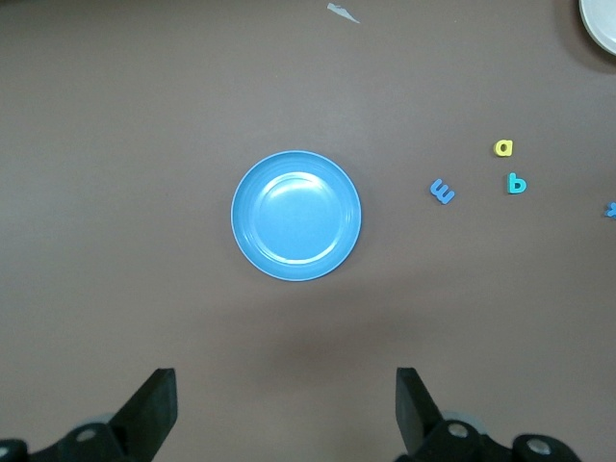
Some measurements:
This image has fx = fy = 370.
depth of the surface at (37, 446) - 63.7 cm.
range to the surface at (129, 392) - 62.4 cm.
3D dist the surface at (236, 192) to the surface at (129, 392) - 38.6 cm.
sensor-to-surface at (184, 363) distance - 61.7 cm.
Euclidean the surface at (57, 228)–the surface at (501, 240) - 71.5 cm.
